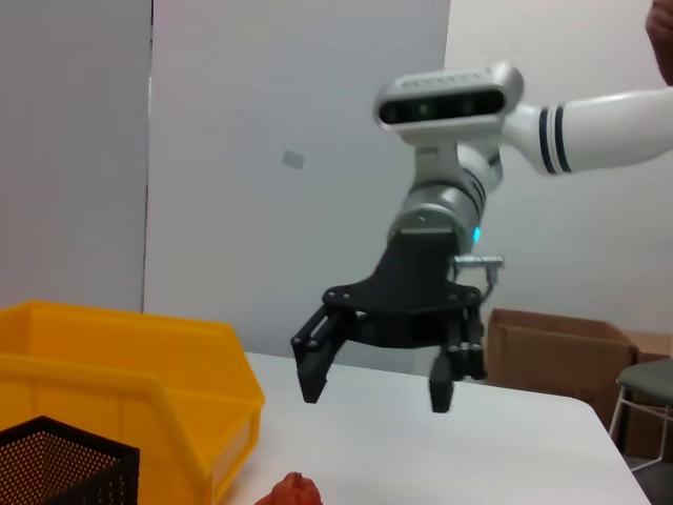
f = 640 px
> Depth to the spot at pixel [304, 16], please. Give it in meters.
About 0.865 metres.
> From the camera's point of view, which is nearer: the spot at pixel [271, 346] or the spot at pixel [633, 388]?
The spot at pixel [271, 346].
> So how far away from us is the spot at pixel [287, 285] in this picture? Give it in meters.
About 0.918 metres.
